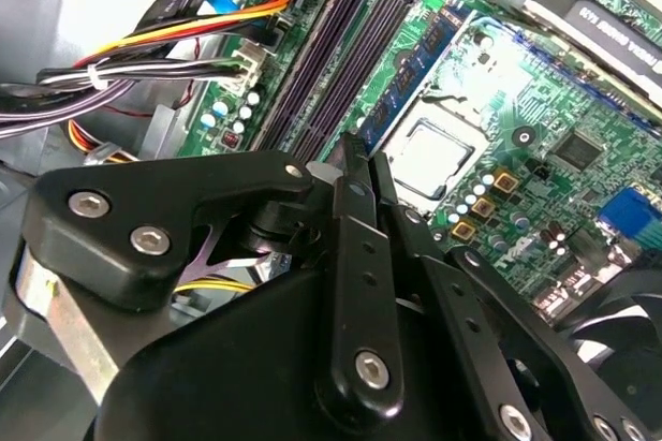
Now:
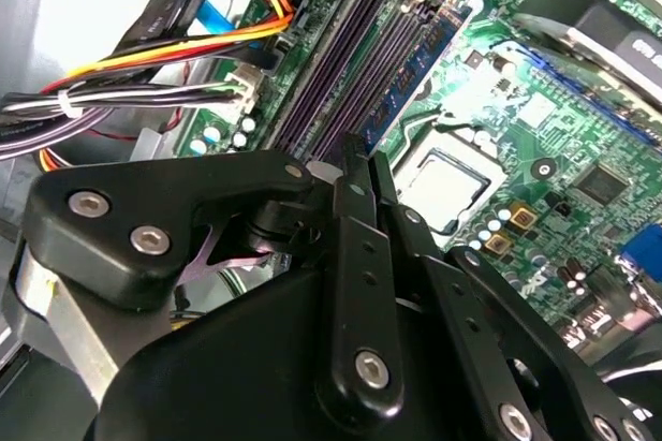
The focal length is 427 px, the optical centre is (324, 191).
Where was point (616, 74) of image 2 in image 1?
[571, 40]
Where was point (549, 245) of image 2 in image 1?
[532, 209]
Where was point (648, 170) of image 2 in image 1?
[620, 136]
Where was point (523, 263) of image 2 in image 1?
[508, 226]
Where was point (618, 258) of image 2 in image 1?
[596, 220]
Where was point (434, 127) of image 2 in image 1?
[420, 98]
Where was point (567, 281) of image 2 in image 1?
[549, 242]
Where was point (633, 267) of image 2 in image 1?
[610, 229]
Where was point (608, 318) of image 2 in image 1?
[589, 277]
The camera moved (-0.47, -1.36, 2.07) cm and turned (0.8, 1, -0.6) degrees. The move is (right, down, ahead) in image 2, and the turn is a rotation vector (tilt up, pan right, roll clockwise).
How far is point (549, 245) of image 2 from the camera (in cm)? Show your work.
In image 1: (532, 209)
Lens distortion: small
Corrected for the turn = (532, 209) rotated by (-0.8, -1, 0.6) degrees = (523, 217)
Parallax in y = 217 - 245 = -28 px
Pixels from centre = 217 - 191 = 26 px
Depth = (focal length × move down - pixels from centre × move ahead) / parallax = (427 × (-1.36) - 26 × 2.07) / (-28) = (-580.72 - 53.82) / (-28) = -634.54 / (-28) = 22.7 cm
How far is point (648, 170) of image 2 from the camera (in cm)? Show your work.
In image 1: (620, 136)
Lens distortion: small
Corrected for the turn = (620, 136) rotated by (-0.8, -1, 0.6) degrees = (609, 146)
Parallax in x = 609 - 648 = -39 px
Pixels from centre = 609 - 324 = 285 px
Depth = (focal length × move right - pixels from centre × move ahead) / parallax = (427 × (-0.47) - 285 × 2.07) / (-39) = (-200.69 - 589.95) / (-39) = -790.64 / (-39) = 20.3 cm
